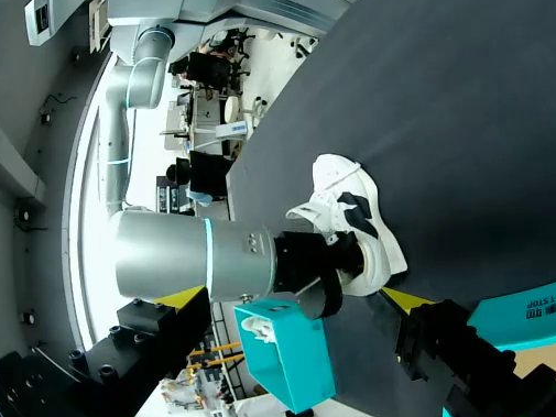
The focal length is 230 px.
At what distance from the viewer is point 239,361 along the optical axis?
2733 millimetres

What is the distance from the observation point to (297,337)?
0.514 m

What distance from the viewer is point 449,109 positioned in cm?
25.2

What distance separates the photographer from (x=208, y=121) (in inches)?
130.84

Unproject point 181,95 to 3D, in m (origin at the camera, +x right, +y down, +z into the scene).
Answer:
(-1.709, -1.942, 3.443)

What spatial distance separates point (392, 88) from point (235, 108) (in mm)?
2437

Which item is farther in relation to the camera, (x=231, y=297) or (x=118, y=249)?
(x=231, y=297)

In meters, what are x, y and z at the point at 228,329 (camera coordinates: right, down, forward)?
(-0.746, 1.769, 3.031)

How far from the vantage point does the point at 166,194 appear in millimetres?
3092

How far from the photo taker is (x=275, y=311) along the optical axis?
1.943ft

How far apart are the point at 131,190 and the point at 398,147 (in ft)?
11.551

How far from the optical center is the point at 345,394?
46.6cm

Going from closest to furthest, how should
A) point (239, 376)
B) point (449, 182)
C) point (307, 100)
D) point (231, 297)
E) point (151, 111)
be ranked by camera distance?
point (231, 297) < point (449, 182) < point (307, 100) < point (239, 376) < point (151, 111)

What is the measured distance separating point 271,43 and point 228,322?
12.748 feet

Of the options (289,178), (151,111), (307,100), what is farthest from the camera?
(151,111)

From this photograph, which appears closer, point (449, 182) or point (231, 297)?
point (231, 297)

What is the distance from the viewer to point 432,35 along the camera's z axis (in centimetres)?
24.1

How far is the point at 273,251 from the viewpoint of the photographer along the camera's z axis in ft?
0.841

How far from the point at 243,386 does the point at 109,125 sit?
371.3cm

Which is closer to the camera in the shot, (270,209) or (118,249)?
(118,249)

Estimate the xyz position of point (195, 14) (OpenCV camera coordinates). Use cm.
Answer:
(-27.2, -60.0, 50.4)

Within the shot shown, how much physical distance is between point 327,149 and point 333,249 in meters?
0.288

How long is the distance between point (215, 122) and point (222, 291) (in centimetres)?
359.0
